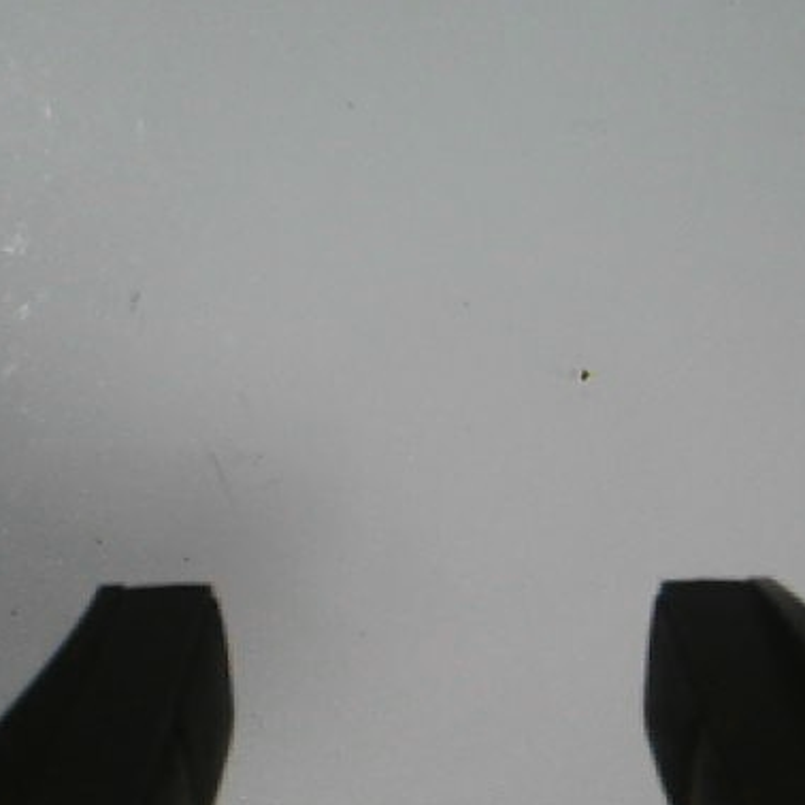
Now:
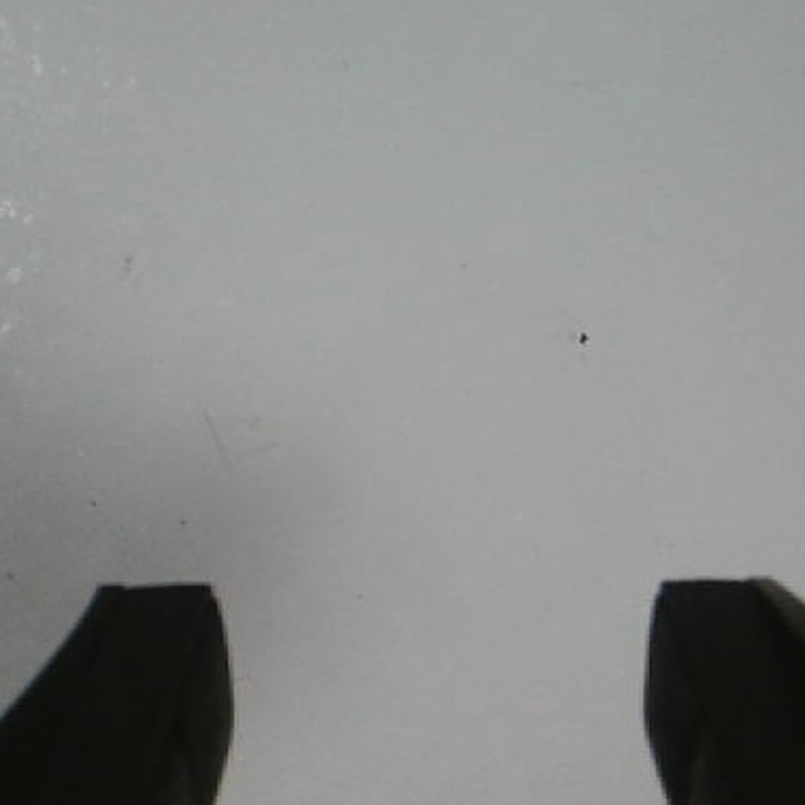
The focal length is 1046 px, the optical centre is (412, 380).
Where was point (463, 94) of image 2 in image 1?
[465, 133]
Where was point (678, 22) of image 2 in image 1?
[677, 61]
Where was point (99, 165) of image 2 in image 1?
[106, 204]
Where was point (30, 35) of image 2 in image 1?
[40, 77]
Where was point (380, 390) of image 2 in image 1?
[383, 426]
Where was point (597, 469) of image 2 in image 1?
[599, 504]
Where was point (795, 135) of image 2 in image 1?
[794, 172]
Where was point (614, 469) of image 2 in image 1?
[616, 504]
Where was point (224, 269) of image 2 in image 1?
[229, 306]
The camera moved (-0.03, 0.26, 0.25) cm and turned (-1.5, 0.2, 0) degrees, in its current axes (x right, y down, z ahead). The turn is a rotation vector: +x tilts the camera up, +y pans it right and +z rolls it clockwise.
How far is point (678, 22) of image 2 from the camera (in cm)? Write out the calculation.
Match in image 1: (677, 61)
Lens distortion: small
With the camera's turn undone = (677, 61) rotated by (1.5, -0.2, 0) degrees = (675, 31)
Disparity in y = 31 - 22 = 9 px, too small to triangulate
Depth: about 41.1 cm
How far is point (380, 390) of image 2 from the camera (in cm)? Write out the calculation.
Match in image 1: (383, 426)
Lens distortion: small
With the camera's turn undone = (383, 426) rotated by (1.5, -0.2, 0) degrees = (379, 399)
Disparity in y = 399 - 390 = 9 px, too small to triangulate
Depth: about 33.3 cm
